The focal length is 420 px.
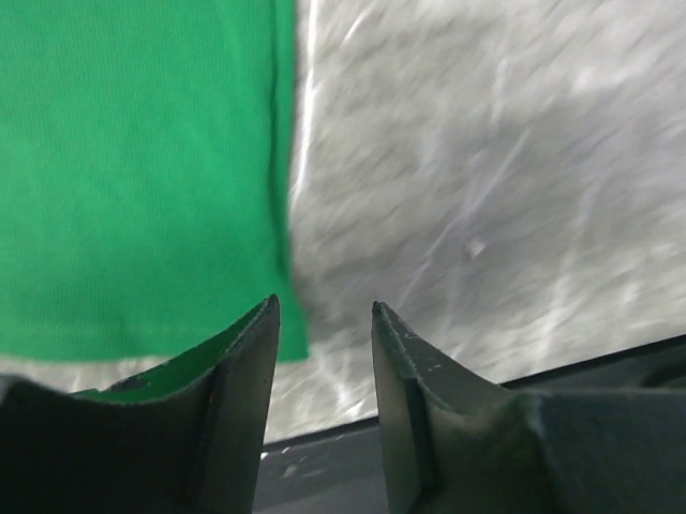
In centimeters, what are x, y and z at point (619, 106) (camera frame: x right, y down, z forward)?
(11.6, -6.4, 17.3)

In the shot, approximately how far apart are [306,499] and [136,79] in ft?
0.710

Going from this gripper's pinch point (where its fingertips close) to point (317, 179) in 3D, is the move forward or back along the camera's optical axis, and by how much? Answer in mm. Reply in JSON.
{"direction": "forward", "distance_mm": 26}

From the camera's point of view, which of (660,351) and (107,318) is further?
(660,351)

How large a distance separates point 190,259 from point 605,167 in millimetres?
185

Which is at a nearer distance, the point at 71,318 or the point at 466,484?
the point at 466,484

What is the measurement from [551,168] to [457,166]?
0.042m

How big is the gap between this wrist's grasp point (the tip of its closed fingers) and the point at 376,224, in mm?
51

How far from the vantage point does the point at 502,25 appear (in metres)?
0.161

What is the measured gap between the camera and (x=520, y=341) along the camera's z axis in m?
0.203

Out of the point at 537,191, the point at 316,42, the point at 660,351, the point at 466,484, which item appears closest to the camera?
the point at 466,484

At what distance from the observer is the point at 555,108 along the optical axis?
0.172 meters

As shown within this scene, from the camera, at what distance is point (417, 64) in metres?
0.164

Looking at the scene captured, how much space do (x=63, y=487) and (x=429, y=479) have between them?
4.6 centimetres

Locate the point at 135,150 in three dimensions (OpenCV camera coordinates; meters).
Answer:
(-0.082, -0.044, 0.166)

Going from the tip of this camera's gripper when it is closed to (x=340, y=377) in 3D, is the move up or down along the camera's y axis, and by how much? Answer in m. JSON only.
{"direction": "down", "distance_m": 0.039}

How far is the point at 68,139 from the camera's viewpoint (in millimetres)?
163

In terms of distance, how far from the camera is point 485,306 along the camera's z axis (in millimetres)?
197

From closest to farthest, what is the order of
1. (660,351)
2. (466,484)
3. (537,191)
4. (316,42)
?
(466,484)
(316,42)
(537,191)
(660,351)

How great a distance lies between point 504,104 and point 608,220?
2.86 inches

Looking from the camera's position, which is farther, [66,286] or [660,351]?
[660,351]

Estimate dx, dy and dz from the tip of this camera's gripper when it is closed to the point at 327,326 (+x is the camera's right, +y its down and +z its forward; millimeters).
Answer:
(-1, 13, 46)

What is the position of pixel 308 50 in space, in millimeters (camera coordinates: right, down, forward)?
(-13, -80, 160)

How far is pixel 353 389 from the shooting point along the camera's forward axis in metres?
0.206

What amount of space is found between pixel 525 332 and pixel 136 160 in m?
0.190

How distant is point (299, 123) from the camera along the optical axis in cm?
16.8

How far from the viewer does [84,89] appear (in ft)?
0.518
